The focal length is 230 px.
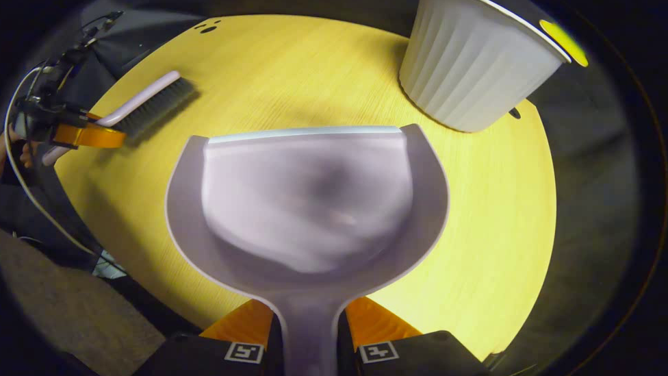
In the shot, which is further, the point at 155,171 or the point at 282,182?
the point at 155,171

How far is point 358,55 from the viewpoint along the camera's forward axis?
0.34 metres

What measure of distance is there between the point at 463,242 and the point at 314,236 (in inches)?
7.70

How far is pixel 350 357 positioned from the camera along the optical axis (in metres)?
0.07

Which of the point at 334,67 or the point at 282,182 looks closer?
the point at 282,182

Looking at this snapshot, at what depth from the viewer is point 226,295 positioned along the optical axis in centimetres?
19.2

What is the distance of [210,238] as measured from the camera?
150 mm

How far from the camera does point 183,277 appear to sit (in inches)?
7.60

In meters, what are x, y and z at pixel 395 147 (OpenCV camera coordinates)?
(0.055, -0.041, 0.187)

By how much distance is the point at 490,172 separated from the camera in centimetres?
27.4

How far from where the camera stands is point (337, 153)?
182mm

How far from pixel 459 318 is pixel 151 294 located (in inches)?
15.93

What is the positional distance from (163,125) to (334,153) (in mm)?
300

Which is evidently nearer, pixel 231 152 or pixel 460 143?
pixel 231 152

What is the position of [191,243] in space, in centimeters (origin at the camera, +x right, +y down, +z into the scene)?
(-10.1, 4.5, 12.9)

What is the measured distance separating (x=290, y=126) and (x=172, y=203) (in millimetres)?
187

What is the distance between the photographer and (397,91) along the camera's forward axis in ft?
1.02
